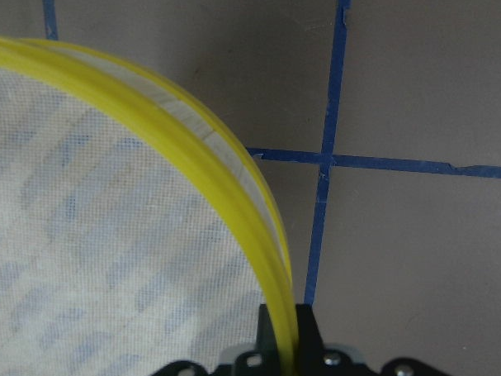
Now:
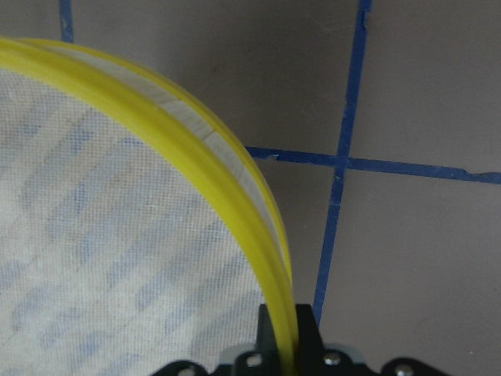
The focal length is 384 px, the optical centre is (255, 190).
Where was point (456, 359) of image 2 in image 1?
[450, 355]
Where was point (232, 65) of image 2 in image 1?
[214, 66]
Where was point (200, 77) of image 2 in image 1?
[184, 78]
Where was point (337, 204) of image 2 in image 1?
[324, 201]
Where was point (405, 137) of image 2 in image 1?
[389, 133]
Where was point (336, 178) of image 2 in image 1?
[321, 175]
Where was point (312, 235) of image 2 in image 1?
[300, 232]
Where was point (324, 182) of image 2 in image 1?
[310, 179]
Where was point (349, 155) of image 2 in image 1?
[333, 152]
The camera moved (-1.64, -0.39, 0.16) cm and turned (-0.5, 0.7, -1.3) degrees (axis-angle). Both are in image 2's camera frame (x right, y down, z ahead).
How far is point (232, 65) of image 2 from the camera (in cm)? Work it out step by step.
Same point in image 1: (214, 66)
Lens distortion: small
Without the rotation = (214, 66) rotated by (0.5, -0.7, 1.3) degrees = (212, 61)
Disparity in x = 212 - 232 = -20 px
Pixels from centre = 212 - 255 = -43 px
Depth = (focal length * move right - pixels from centre * move ahead) / disparity = (384 * (-1.64) - (-43) * 0.16) / (-20) = (-629.76 - (-6.88)) / (-20) = -622.88 / (-20) = 31.1 cm
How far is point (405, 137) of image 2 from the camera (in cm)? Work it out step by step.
Same point in image 1: (389, 133)
Lens distortion: small
Without the rotation = (389, 133) rotated by (0.5, -0.7, 1.3) degrees = (385, 133)
Disparity in x = 385 - 405 = -20 px
Pixels from centre = 385 - 255 = 130 px
Depth = (focal length * move right - pixels from centre * move ahead) / disparity = (384 * (-1.64) - 130 * 0.16) / (-20) = (-629.76 - 20.8) / (-20) = -650.56 / (-20) = 32.5 cm
